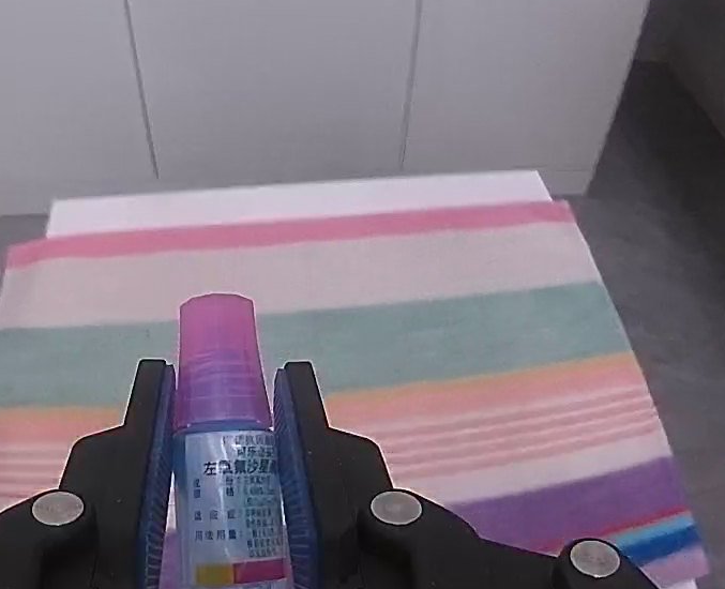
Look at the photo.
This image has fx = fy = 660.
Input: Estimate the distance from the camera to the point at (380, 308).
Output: 0.604 m
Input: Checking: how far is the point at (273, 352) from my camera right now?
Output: 0.564 m
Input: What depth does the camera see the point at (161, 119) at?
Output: 1.106 m
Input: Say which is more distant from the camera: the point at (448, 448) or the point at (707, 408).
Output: The point at (707, 408)
